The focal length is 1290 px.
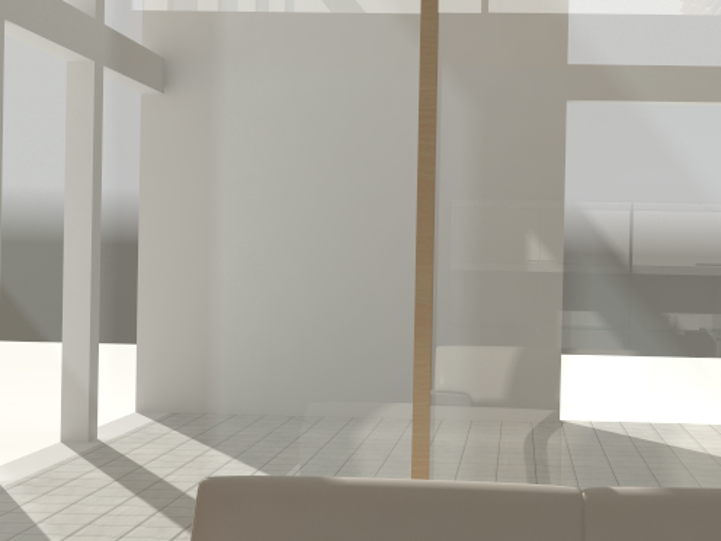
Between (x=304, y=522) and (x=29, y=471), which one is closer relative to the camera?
(x=304, y=522)

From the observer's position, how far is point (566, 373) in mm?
3673

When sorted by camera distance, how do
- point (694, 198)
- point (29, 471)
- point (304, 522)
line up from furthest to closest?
point (29, 471)
point (694, 198)
point (304, 522)

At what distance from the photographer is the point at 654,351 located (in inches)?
143

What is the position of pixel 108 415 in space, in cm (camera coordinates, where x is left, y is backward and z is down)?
(74, -386, 43)

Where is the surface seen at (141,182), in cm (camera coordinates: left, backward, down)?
(64, -384, -26)

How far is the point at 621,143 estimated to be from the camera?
12.0 ft

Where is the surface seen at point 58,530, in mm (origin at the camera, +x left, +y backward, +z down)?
(887, -3886, 767)

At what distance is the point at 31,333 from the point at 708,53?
2137mm

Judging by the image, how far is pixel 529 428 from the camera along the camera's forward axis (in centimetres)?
369

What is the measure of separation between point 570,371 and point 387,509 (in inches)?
38.1

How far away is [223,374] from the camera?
382 centimetres

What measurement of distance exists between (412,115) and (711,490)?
56.8 inches

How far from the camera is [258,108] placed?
380 centimetres

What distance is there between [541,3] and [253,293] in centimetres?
118

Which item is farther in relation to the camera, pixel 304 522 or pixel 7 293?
pixel 7 293

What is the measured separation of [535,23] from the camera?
3676mm

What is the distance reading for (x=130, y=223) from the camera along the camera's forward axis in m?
3.85

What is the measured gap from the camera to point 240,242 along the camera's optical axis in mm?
3811

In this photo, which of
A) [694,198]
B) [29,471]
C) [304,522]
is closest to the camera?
[304,522]

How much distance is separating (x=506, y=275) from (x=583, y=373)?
0.36m

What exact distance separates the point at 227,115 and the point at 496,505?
4.97 feet

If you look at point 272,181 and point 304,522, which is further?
point 272,181
